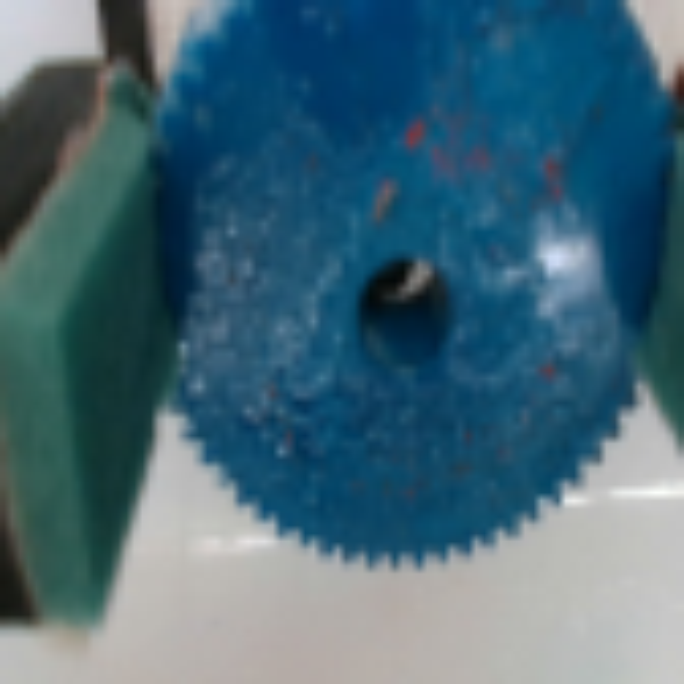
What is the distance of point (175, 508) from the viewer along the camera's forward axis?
1.374ft

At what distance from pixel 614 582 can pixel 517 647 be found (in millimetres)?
89

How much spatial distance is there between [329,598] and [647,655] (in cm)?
26.3

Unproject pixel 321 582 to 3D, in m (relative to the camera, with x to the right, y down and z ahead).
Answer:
(-0.017, 0.170, 0.417)

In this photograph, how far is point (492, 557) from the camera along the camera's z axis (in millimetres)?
413

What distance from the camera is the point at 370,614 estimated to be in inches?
16.46

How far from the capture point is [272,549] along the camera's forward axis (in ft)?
1.376

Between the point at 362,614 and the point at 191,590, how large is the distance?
0.126 meters

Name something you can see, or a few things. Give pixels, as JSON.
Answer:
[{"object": "blue gear", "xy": [394, 280]}]

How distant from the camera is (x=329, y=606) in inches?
16.45

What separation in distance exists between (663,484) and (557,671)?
172 mm

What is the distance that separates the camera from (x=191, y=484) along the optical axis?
414 millimetres

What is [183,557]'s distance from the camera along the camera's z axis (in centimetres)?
42.1

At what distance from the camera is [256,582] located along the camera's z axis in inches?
16.52

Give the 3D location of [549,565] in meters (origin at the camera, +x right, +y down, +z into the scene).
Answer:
(0.146, 0.161, 0.414)
